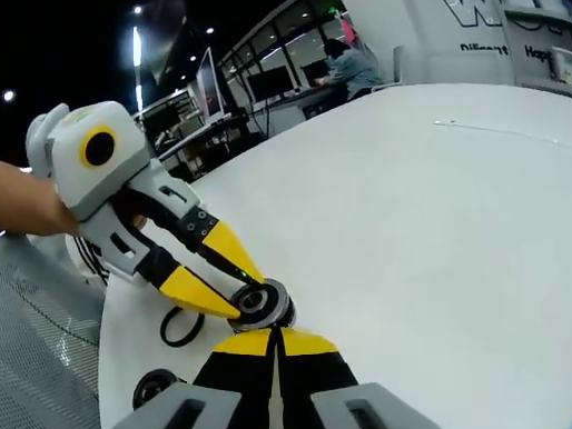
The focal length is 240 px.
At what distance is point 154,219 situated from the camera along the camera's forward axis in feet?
0.538

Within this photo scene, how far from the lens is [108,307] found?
0.716 feet

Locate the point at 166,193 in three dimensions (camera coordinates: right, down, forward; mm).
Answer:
(-88, -16, 157)

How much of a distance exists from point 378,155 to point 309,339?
27.1cm

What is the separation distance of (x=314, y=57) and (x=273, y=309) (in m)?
3.992

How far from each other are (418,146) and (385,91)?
70.3 centimetres

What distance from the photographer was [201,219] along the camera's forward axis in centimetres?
14.9

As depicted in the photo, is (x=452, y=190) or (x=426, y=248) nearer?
(x=426, y=248)

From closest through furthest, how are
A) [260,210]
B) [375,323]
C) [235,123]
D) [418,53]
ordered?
[375,323]
[260,210]
[235,123]
[418,53]

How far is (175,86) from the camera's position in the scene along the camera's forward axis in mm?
3964

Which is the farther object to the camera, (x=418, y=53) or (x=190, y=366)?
(x=418, y=53)

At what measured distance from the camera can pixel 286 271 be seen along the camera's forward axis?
0.579 feet

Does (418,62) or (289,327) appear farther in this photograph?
(418,62)

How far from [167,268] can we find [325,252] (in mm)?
114

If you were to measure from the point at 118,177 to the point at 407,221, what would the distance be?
219mm

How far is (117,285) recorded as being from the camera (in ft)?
0.855

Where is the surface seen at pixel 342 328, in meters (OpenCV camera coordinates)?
(0.032, 0.063, 0.118)

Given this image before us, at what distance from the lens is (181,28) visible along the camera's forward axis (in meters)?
0.440

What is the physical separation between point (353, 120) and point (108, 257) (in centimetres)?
54.8

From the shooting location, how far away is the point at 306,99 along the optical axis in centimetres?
185.9

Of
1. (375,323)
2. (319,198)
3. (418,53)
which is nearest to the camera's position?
(375,323)

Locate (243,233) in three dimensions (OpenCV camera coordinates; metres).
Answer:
(-0.046, 0.021, 0.250)

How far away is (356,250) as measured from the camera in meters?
0.167
